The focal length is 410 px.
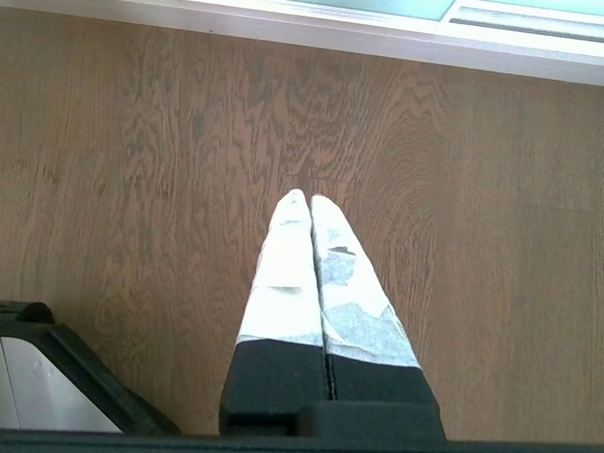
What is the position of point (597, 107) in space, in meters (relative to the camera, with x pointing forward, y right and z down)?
(0.718, 0.493, -0.200)

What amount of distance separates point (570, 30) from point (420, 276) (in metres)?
0.431

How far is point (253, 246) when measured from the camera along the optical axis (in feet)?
2.095

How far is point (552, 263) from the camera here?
0.696 m

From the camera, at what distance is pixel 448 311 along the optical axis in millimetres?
671

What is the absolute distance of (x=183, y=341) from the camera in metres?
0.617

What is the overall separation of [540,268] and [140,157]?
671 mm

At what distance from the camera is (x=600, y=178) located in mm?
714

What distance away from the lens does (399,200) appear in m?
0.671

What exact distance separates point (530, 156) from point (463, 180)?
122 millimetres

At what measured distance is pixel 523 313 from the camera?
68.6cm

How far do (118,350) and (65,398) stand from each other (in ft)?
0.835

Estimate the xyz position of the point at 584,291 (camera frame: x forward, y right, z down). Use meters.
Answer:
(0.701, 0.461, 0.107)

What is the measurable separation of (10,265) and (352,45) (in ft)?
2.106

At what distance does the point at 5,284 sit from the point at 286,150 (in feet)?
1.598

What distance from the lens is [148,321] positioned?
61.2 cm

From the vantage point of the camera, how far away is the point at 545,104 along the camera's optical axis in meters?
0.707

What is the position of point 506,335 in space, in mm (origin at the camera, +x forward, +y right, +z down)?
(680, 329, 176)
